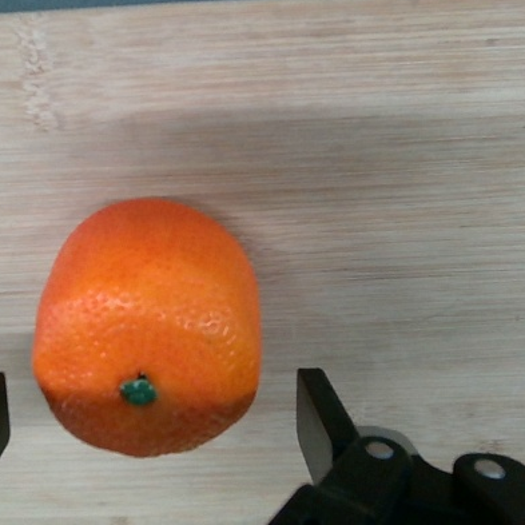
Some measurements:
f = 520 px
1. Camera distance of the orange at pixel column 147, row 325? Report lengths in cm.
12.5
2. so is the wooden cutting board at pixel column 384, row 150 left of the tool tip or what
no
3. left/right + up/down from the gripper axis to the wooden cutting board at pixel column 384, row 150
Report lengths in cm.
right 7.2, up 8.1
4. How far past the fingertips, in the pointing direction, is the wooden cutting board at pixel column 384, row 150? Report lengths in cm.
0.5
